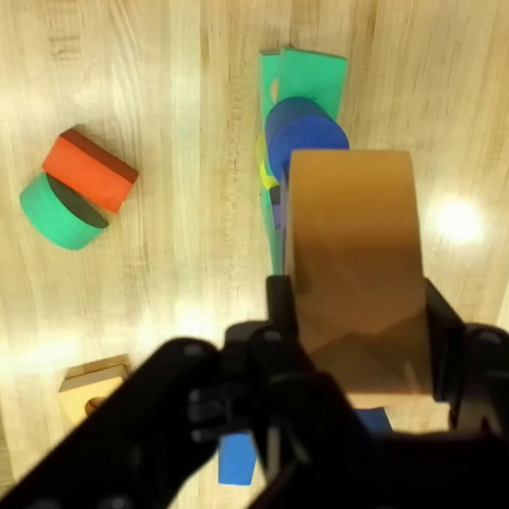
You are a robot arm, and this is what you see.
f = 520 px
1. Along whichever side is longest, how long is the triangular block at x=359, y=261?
8.2cm
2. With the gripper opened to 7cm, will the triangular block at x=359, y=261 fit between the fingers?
Yes
